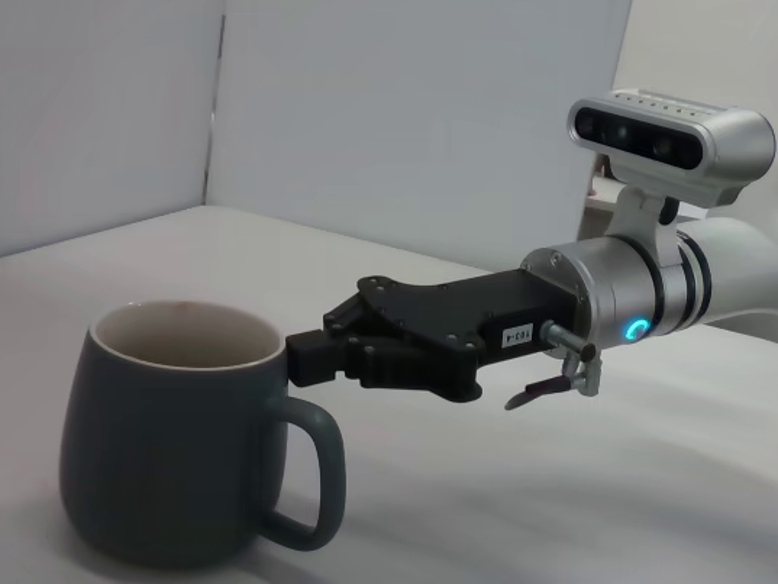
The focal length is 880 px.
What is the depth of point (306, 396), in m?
0.534
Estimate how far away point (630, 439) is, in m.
0.538
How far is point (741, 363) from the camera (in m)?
0.710
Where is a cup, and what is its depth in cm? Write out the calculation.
Position in the image: (180, 413)
Edge pixels: (64, 434), (339, 434)
Size in pixels = 339 - 64 = 275 px
Physical size ≈ 11.2 cm
Depth = focal length · physical size / size in pixels = 880 · 11.2 / 275 = 35.8 cm
